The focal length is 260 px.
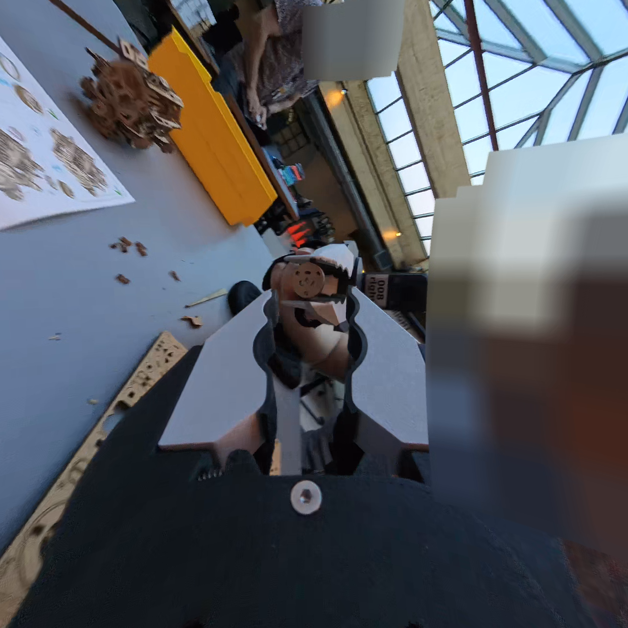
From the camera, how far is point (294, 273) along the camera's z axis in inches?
7.73

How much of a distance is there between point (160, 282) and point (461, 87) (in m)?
6.484

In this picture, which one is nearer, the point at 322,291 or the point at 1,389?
the point at 1,389

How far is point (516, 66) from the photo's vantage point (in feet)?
14.510

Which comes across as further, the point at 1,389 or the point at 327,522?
the point at 1,389

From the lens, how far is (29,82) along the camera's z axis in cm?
21.6

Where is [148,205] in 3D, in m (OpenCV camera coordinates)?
(-0.184, -0.121, 0.294)

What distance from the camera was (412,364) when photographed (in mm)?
85

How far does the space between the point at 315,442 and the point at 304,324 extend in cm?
21.9

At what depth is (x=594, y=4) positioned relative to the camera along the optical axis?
3.354 meters

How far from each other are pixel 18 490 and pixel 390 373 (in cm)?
15.3

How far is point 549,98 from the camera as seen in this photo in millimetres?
4560

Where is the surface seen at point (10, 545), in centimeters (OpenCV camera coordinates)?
(-11.0, 8.4, 9.6)

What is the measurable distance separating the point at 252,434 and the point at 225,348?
0.033 metres

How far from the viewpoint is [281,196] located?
1.670 metres

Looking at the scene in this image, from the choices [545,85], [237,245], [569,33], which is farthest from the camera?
[545,85]

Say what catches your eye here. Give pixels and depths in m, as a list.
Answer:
- partly built wooden model [132, 102]: 0.264 m
- yellow bin [210, 135]: 0.461 m
- instruction sheet [51, 153]: 0.199 m

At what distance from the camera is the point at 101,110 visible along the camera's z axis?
0.836ft
